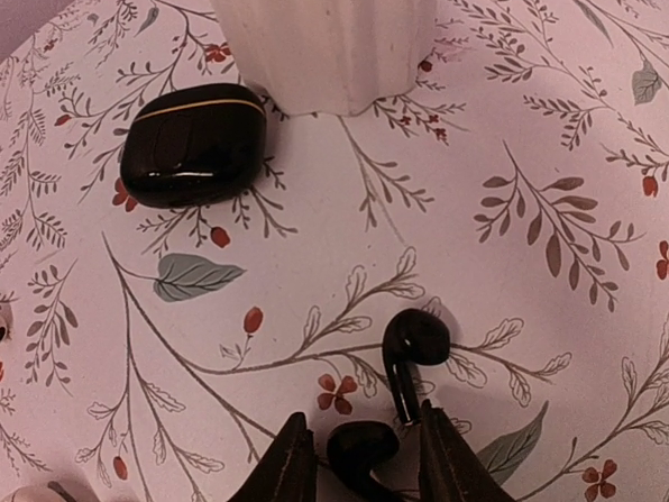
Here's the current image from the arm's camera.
Input: left/right distance from the fingertips to the glossy black earbud at (418, 338)
Output: right 1.4 centimeters
Input: How much do I need to move up or down, in my own frame, to center the gripper on the glossy black earbud at (418, 338)?
Output: up 2.0 centimeters
Input: How far does the white vase at (335, 36) sit to either side of the jaws?
Output: left 0.9 centimeters
Input: how far forward must the claw go to be level with the glossy black earbud at (418, 338)
Output: about 1.3 centimeters
Input: Identify whether the end effector should move up or down in the wrist image to point at the white vase at (335, 36).
Output: up
